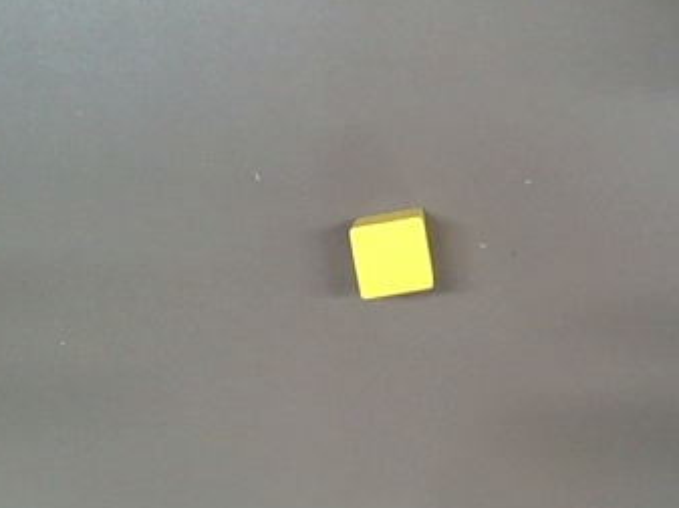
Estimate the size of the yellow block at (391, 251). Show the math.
Real size ≈ 5.2 cm
Edges: (385, 215), (398, 293)
Size in pixels = √((398 − 385)² + (293 − 215)²) = 79 px
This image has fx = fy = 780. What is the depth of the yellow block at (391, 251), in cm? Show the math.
Distance from the camera = focal length × real size / size in pixels = 780 × 5.2 / 79 = 51.3 cm
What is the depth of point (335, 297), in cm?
56.9
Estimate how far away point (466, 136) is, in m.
0.54
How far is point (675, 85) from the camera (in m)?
0.53
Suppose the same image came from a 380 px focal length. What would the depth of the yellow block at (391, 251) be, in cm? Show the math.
Distance from the camera = focal length × real size / size in pixels = 380 × 5.2 / 79 = 25.0 cm
